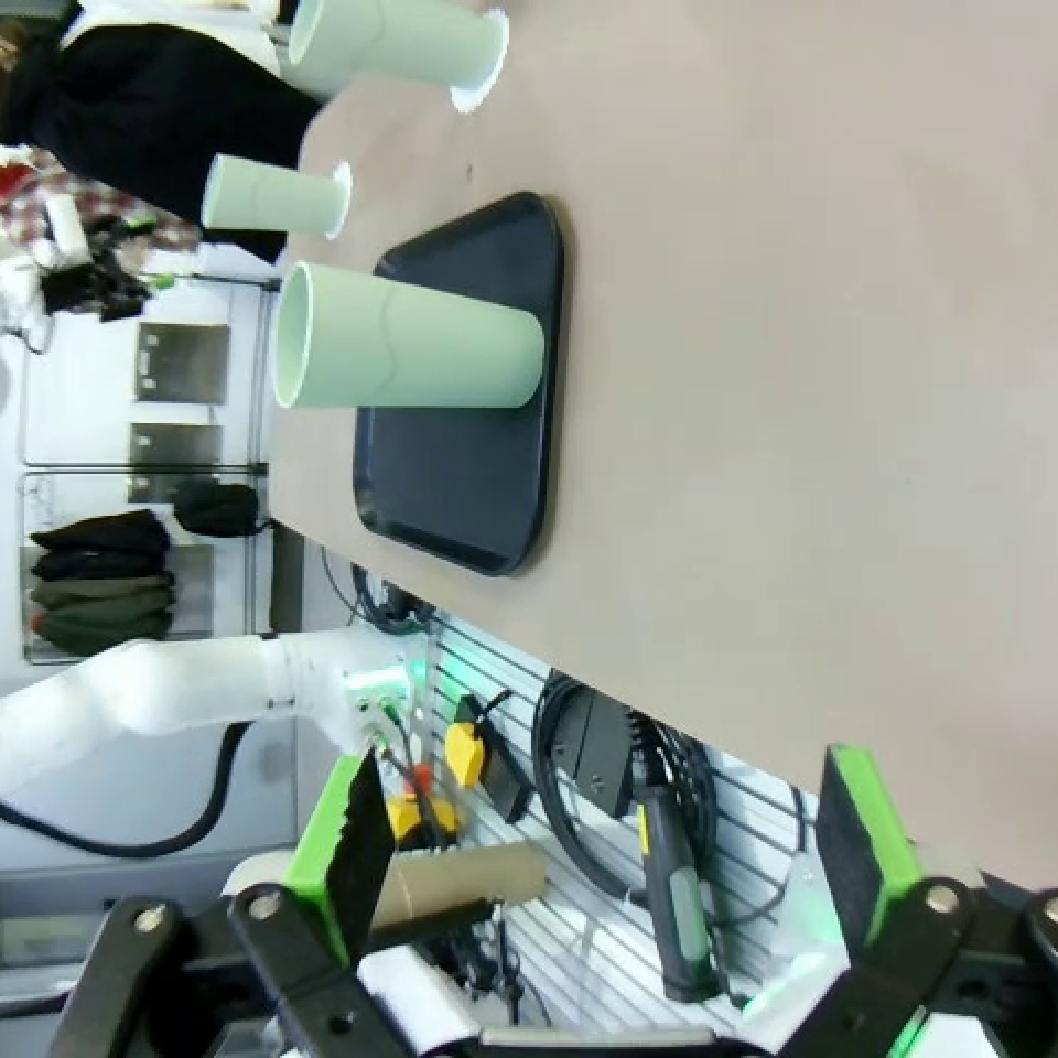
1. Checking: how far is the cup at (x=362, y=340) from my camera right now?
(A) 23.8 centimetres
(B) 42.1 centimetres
(B)
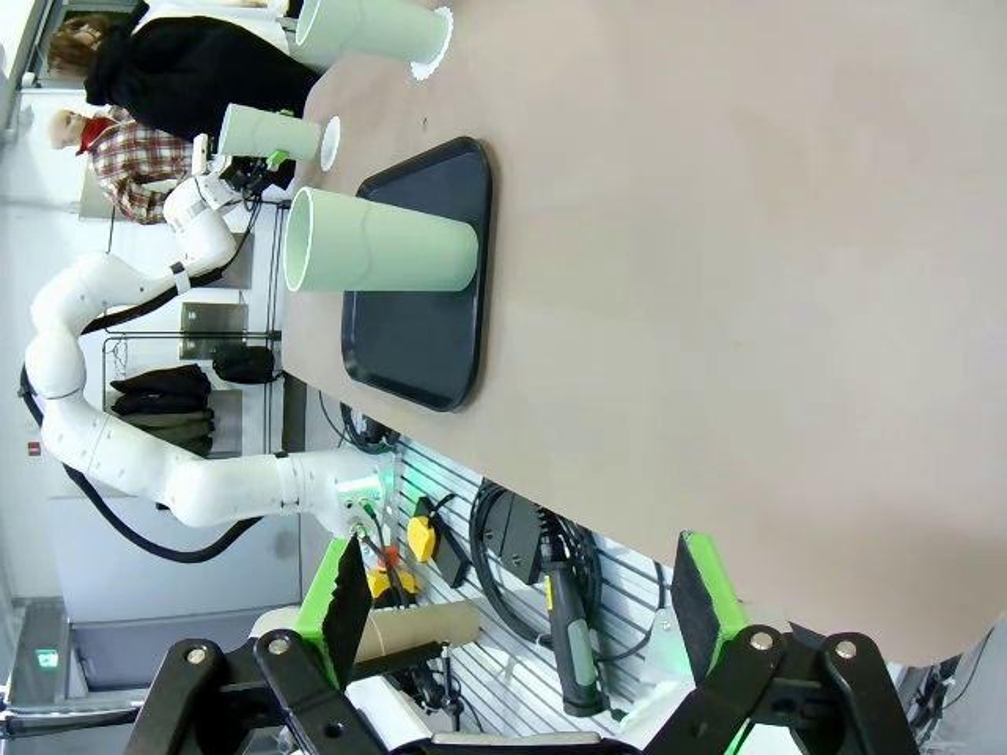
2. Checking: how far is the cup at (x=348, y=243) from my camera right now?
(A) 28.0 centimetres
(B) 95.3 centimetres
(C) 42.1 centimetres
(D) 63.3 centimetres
(C)
